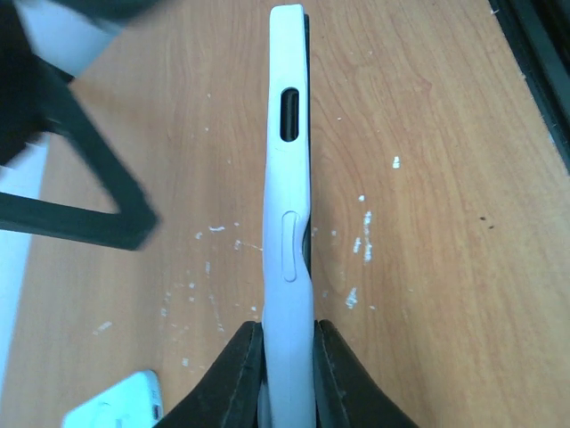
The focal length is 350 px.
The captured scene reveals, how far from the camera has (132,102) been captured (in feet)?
1.598

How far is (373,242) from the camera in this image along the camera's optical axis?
0.221 metres

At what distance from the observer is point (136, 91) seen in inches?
19.15

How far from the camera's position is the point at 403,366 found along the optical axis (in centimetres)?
19.1

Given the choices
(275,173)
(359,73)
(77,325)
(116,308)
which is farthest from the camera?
(77,325)

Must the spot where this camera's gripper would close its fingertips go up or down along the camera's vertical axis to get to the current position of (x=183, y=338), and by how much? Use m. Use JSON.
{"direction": "down", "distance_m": 0.072}

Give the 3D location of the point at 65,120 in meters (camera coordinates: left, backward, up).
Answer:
(0.080, -0.128, 0.035)

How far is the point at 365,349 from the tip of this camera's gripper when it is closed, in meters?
0.130

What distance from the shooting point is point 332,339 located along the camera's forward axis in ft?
0.256

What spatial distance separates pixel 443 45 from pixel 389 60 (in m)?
0.036

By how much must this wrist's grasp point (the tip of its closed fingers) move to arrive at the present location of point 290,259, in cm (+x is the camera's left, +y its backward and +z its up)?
(-0.1, 1.0, 2.4)

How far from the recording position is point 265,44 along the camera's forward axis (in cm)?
33.9

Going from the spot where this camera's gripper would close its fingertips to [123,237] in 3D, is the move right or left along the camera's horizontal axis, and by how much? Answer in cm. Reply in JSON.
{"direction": "left", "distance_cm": 5.6}

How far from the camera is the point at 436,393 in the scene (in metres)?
0.179

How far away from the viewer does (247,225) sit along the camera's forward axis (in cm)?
29.1

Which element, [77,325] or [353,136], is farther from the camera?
[77,325]

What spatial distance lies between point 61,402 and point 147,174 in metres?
0.279

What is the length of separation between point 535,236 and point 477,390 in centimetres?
8.1

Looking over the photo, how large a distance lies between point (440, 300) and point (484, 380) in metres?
0.042

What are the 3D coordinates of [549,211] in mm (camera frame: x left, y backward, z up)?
(-132, -170, 2)

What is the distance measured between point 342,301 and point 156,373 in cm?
19.6

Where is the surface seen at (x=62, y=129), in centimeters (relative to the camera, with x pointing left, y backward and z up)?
(8.1, -12.7, 3.1)

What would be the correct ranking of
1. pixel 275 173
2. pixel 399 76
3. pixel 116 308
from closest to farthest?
pixel 275 173
pixel 399 76
pixel 116 308

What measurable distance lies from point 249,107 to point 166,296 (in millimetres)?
196

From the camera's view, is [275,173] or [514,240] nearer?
[275,173]

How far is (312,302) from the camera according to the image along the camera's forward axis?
3.22 inches

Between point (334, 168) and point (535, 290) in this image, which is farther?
point (334, 168)
